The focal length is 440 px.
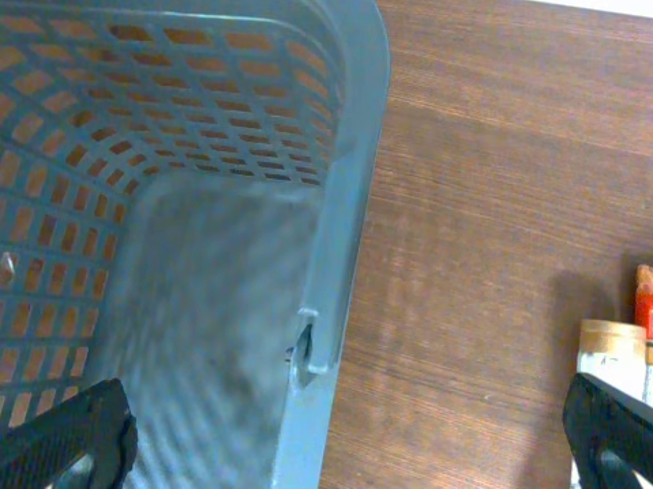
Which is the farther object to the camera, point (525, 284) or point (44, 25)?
point (525, 284)

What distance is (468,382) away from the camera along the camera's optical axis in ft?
1.305

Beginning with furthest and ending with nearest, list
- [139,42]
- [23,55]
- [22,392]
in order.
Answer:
[22,392] → [23,55] → [139,42]

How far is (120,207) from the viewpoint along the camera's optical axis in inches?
16.95

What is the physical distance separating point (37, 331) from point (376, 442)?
0.990 ft

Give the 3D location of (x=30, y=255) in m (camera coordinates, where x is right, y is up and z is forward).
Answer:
(-0.225, -0.008, 0.348)

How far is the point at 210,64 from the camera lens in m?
0.259

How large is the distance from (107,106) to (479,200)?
0.332 metres

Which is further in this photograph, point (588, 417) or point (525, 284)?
point (525, 284)

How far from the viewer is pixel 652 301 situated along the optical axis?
357 mm

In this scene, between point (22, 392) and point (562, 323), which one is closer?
point (22, 392)

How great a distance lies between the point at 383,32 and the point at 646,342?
13.75 inches

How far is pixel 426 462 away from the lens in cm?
39.1

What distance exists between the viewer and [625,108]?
41.9 cm

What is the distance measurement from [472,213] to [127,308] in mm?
343

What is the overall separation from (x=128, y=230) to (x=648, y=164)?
0.503 m

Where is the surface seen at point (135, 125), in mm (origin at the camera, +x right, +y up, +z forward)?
(-153, 95, 364)

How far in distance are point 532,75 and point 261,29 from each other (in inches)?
13.48

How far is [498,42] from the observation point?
0.458m

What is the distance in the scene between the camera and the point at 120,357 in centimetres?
42.0

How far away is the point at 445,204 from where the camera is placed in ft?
1.426

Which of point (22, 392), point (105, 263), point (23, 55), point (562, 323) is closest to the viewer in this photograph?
point (23, 55)

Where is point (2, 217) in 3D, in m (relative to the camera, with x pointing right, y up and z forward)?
(-0.226, 0.019, 0.319)
